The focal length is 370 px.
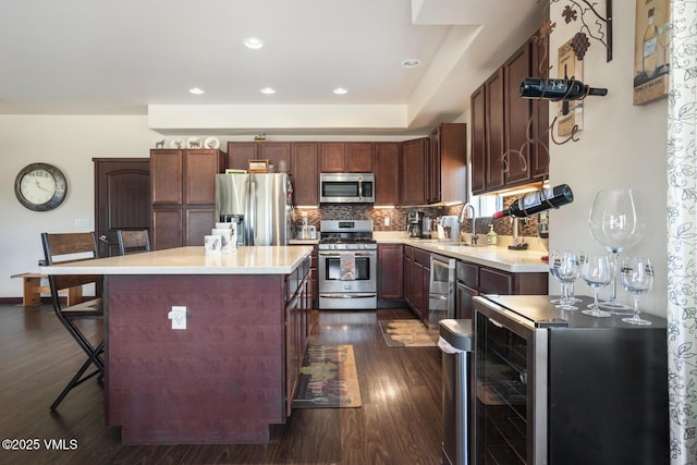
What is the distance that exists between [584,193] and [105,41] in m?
3.72

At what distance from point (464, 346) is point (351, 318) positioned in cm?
296

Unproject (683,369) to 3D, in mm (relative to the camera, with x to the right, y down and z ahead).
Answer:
(805, 330, 881)

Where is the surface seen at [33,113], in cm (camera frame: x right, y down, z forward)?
(-436, -164, 507)

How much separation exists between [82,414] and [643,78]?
2.97 metres

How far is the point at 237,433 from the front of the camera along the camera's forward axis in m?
1.76

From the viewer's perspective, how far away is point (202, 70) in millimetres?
3674

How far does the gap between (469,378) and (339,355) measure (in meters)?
1.74

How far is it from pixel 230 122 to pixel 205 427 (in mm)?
3926

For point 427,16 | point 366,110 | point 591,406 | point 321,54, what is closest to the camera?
point 591,406

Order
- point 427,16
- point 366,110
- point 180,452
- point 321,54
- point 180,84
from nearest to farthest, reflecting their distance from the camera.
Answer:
point 180,452
point 427,16
point 321,54
point 180,84
point 366,110

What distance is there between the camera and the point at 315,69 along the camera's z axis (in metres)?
3.67

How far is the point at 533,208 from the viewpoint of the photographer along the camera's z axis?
1.44 metres

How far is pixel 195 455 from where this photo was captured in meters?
1.68

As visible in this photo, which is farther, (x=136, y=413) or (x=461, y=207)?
(x=461, y=207)

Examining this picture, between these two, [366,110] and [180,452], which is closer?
[180,452]

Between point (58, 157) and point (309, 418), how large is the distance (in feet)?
17.7

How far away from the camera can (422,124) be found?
15.6 ft

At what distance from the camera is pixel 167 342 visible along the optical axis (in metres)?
1.72

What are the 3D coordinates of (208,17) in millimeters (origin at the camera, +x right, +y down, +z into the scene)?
(-1053, -1615, 2760)

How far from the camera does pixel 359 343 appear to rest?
3.26 m

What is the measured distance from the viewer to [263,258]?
2.07 metres

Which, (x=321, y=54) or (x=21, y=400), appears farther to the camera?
(x=321, y=54)
